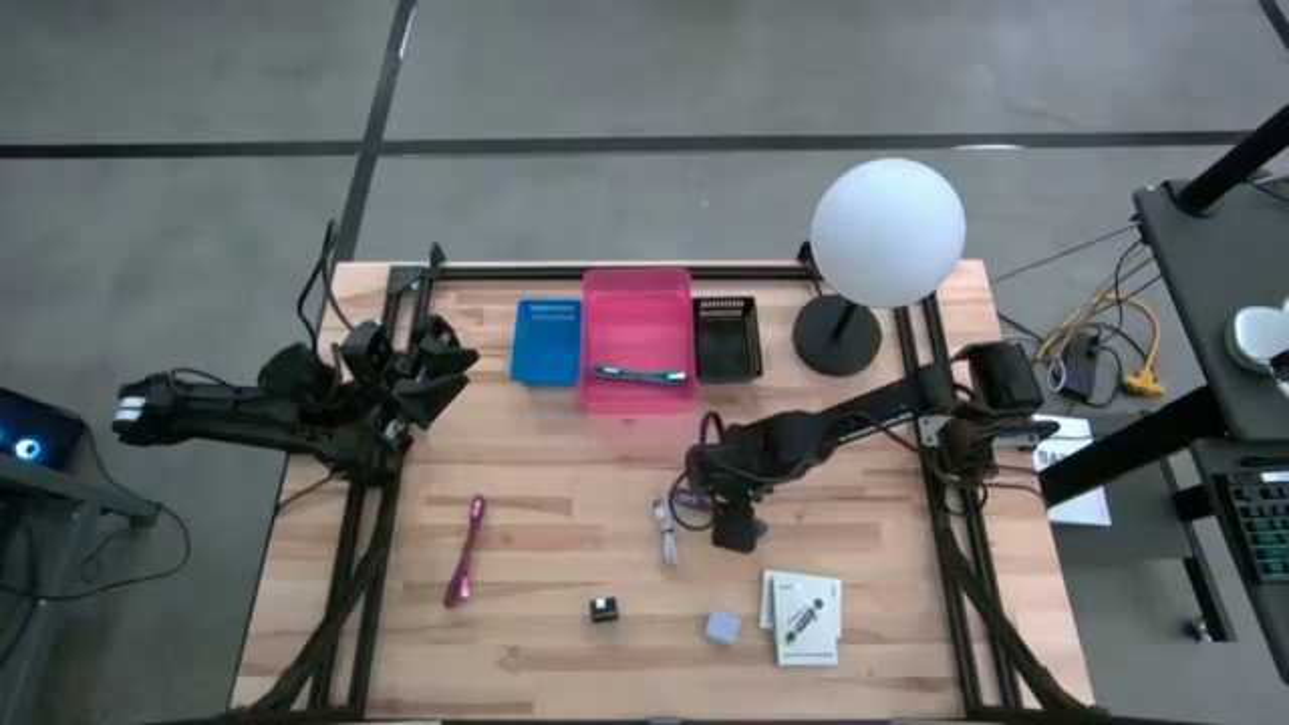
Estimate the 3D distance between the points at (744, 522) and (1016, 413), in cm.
38.0
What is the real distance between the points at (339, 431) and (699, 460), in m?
0.450
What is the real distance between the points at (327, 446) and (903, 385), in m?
0.749
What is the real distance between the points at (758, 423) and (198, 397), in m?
0.680
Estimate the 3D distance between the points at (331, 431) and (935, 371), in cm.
70.2
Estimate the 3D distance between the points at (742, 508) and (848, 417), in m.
0.251
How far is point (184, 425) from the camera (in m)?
0.820
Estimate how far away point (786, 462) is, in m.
0.764
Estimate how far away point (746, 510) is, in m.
0.922
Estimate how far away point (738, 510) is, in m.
0.911
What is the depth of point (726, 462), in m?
0.802
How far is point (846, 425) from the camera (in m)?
0.731
